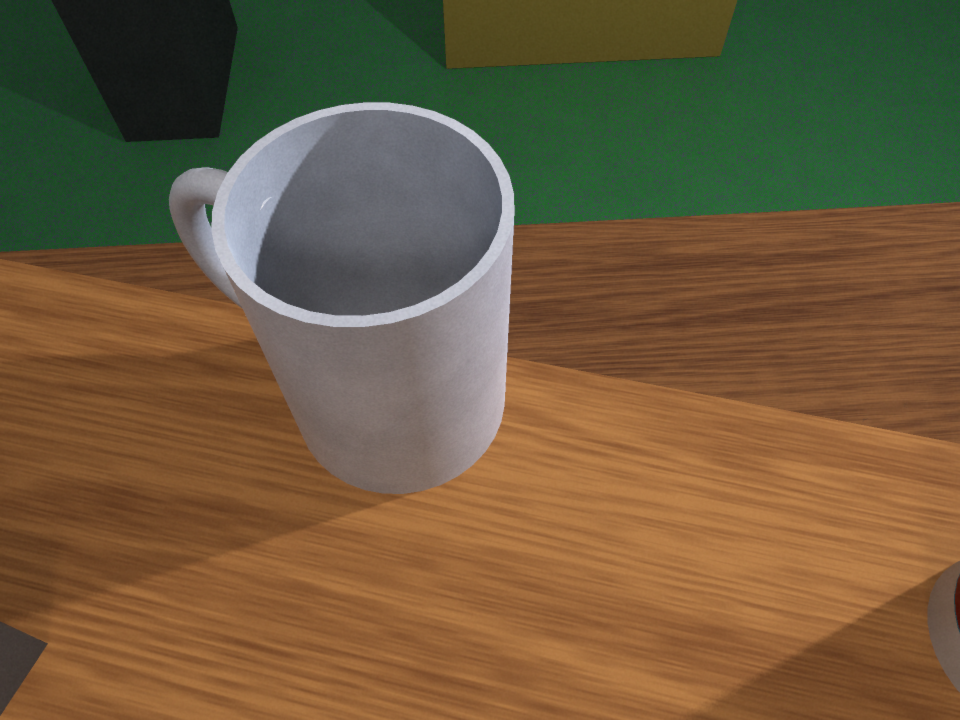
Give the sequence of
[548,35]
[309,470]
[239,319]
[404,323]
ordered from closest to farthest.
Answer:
[404,323] → [309,470] → [239,319] → [548,35]

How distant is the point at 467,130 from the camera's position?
0.634ft

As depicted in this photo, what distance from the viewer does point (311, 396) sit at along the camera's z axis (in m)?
0.20

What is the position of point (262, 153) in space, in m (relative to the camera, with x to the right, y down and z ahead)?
(-0.056, -0.053, 0.191)

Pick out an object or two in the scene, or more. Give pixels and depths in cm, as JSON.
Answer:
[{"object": "mug", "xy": [361, 251], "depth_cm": 24.3}]

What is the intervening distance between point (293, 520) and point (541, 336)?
4.26 inches

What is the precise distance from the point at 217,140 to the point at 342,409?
55.31 inches

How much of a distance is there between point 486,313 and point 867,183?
142.7 centimetres

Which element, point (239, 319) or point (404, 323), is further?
point (239, 319)

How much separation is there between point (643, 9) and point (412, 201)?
1435 millimetres

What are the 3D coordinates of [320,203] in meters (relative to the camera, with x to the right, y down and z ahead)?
(-0.047, -0.046, 0.219)

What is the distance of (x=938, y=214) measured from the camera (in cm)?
30.6

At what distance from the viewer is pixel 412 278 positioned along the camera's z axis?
25.8 cm

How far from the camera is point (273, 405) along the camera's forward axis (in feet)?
0.85

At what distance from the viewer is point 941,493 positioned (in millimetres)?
242

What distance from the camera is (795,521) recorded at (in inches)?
9.35

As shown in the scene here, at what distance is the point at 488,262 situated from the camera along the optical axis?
17.0 cm

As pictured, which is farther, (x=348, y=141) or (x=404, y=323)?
(x=348, y=141)
